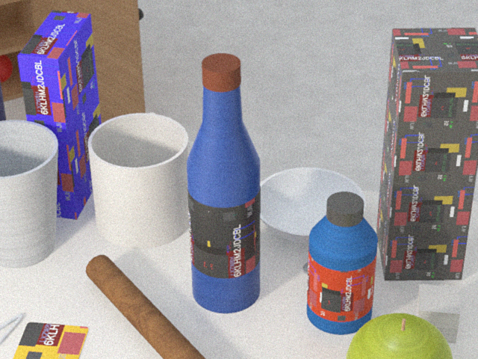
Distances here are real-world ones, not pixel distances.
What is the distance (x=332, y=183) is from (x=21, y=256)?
30.2 centimetres

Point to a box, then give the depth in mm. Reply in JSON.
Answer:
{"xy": [429, 153], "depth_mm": 923}

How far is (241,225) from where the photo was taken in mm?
920

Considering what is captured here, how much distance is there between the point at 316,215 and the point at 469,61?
250 mm

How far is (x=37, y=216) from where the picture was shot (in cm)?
99.3

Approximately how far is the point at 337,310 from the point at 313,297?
2.3 centimetres

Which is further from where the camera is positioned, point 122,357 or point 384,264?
point 384,264

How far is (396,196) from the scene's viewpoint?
0.95 metres

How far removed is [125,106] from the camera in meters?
2.65

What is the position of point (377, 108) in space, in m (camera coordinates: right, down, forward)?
(0.346, -0.178, 2.822)

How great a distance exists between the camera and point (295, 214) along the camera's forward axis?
107.7cm

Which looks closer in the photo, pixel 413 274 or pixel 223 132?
pixel 223 132

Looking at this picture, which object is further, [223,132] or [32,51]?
[32,51]

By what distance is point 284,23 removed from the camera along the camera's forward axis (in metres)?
3.18

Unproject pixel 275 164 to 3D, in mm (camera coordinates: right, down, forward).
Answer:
(84, -36, 2631)

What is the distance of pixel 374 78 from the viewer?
115.57 inches

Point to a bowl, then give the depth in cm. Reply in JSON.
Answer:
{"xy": [300, 200], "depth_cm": 109.1}

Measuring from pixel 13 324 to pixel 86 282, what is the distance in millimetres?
80

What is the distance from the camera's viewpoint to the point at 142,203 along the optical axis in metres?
1.01
